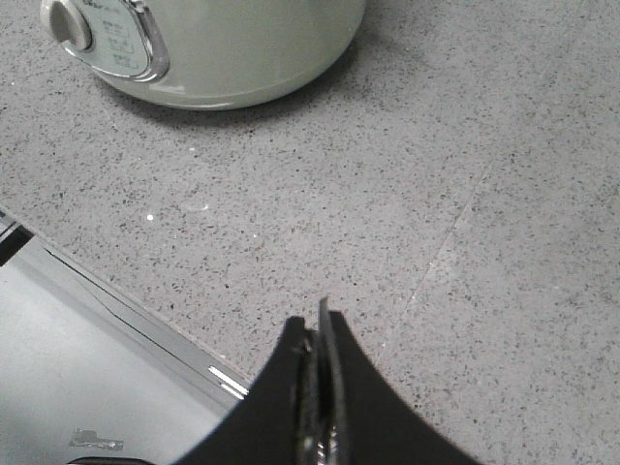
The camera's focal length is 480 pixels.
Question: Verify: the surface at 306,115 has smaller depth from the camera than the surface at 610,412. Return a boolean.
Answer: False

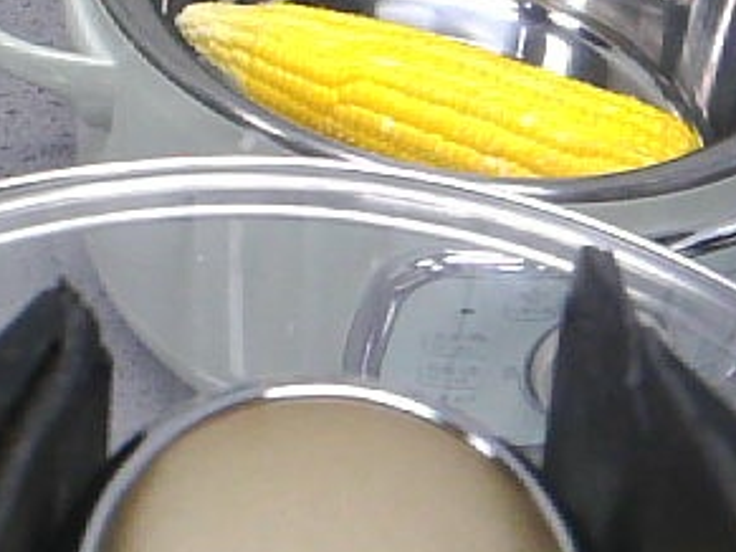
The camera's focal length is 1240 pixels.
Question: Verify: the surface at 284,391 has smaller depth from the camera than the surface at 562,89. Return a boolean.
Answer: True

